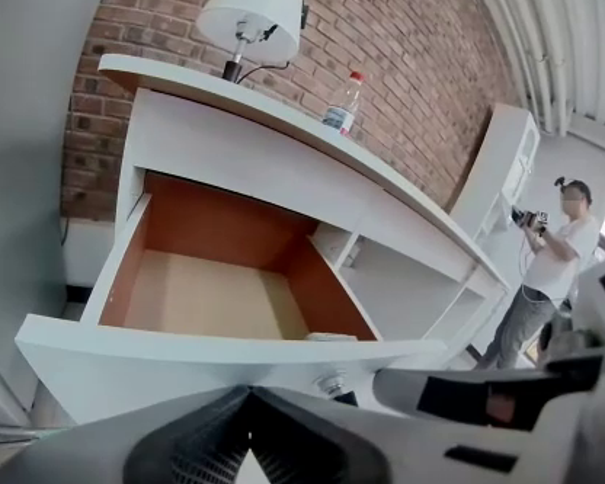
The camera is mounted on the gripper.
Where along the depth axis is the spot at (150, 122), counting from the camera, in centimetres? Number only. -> 17.4
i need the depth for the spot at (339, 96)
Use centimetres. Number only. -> 47.5
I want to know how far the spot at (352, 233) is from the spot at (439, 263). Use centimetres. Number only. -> 31.6
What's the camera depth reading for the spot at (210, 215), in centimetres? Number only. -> 30.9
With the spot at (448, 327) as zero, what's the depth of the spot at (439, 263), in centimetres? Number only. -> -33.5
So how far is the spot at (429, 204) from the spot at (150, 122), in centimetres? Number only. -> 34.0
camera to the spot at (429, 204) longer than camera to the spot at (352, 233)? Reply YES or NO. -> NO
